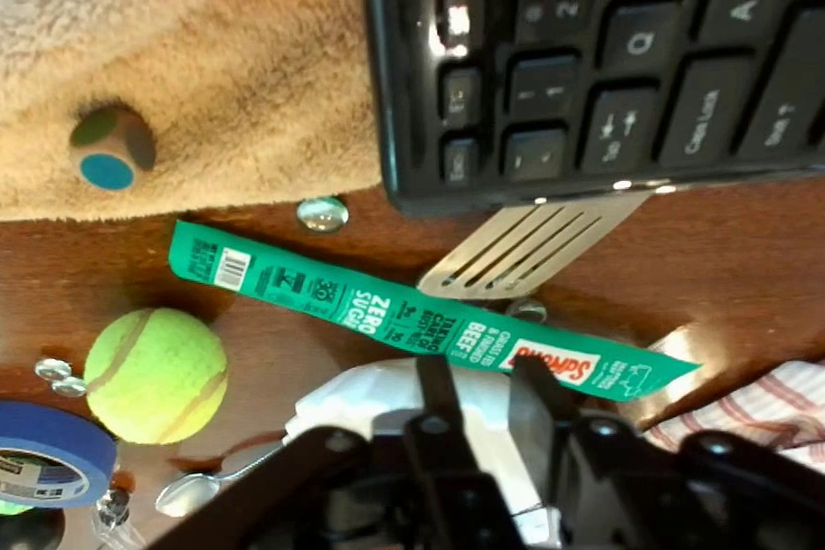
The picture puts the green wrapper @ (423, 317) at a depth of 288 mm.
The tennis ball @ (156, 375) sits 283 mm from the camera.
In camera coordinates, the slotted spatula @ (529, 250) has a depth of 242 mm.
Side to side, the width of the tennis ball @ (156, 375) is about 63 mm.
